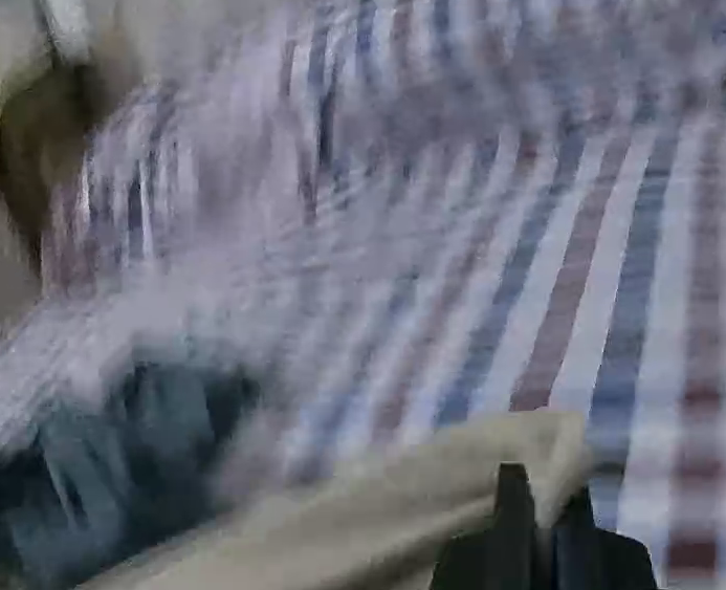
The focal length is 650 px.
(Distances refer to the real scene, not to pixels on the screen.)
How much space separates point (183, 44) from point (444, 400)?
126.9cm

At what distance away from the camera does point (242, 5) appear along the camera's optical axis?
1.278m

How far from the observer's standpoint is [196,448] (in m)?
0.449

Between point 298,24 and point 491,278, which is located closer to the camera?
point 491,278

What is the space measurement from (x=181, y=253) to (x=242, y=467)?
0.517 m

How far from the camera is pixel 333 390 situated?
49.5 cm

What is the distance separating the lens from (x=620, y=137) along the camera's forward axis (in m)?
0.630

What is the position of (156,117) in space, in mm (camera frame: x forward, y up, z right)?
(987, 279, -346)

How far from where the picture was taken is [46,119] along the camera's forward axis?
141.6 cm

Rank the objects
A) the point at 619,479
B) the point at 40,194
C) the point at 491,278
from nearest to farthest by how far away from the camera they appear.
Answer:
the point at 619,479 < the point at 491,278 < the point at 40,194

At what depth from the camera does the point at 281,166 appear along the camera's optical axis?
81.1 cm

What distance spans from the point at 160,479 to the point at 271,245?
1.449 feet

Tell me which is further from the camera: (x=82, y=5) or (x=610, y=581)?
(x=82, y=5)

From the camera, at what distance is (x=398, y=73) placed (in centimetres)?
70.5

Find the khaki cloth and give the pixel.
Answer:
(299, 574)

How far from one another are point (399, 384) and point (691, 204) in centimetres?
28.2

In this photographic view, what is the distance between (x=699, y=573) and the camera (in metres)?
0.242

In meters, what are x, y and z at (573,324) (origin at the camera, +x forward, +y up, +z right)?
(0.422, -0.020, 0.142)
